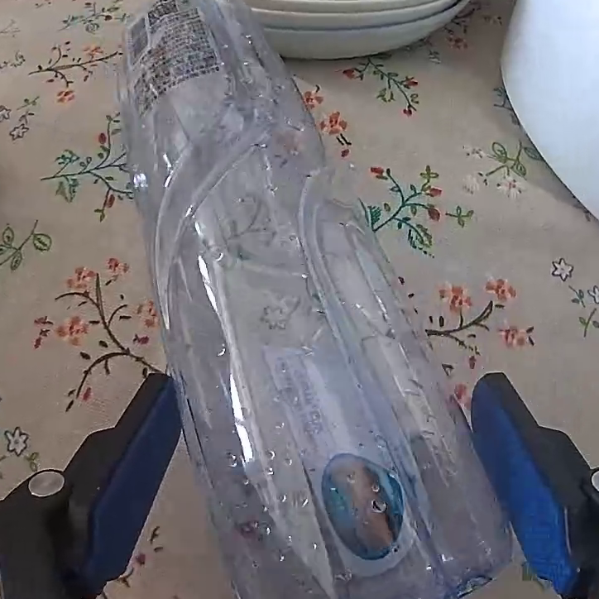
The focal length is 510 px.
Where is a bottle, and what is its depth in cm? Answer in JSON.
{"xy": [355, 509], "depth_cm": 8.2}
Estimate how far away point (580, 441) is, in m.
0.148
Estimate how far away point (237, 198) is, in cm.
12.0
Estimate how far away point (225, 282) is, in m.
0.108
